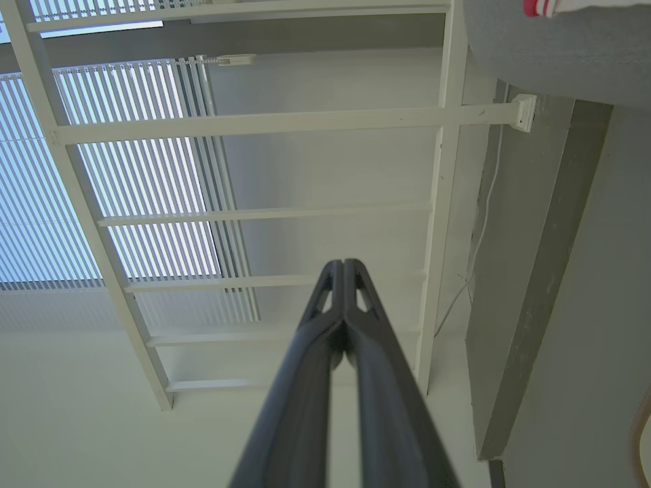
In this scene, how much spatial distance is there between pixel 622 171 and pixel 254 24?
2.702ft

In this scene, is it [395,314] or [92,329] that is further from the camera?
[92,329]

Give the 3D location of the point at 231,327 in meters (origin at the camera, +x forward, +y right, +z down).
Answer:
(1.224, -0.345, 0.306)

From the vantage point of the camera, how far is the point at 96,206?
2.715 feet

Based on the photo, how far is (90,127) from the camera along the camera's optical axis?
27.89 inches

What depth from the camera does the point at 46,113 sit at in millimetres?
691

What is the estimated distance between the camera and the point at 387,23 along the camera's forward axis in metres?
0.773

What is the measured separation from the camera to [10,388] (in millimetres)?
1235

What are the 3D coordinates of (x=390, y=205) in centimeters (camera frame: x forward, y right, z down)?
(79.5, 15.6, -9.4)

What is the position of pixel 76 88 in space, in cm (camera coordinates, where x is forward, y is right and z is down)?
(86.9, -66.5, -41.6)

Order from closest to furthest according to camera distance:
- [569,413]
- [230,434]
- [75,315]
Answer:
1. [569,413]
2. [230,434]
3. [75,315]

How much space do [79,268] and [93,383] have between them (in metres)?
0.436

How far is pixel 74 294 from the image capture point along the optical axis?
125.6 cm

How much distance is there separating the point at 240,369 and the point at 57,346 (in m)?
0.779

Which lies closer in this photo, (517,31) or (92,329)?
(517,31)

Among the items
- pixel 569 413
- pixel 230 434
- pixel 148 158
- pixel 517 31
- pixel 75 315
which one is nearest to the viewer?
pixel 517 31

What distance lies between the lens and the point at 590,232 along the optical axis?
0.619 meters

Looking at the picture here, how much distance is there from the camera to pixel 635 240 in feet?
1.701

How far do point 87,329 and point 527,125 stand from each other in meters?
1.652

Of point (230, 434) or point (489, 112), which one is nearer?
point (489, 112)

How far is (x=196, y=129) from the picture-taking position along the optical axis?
2.326 feet

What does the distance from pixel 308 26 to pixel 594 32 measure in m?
0.739

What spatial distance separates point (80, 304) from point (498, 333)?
4.837ft
